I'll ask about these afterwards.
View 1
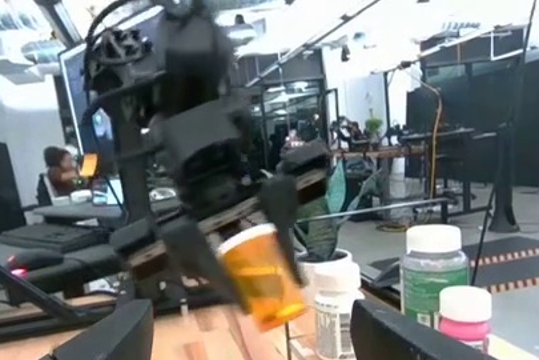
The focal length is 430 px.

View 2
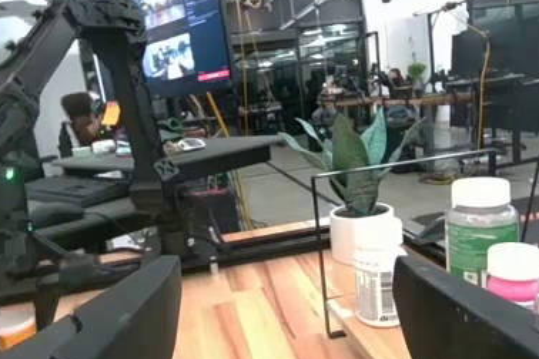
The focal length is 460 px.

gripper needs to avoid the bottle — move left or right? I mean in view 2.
Left.
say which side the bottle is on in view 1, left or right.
Right.
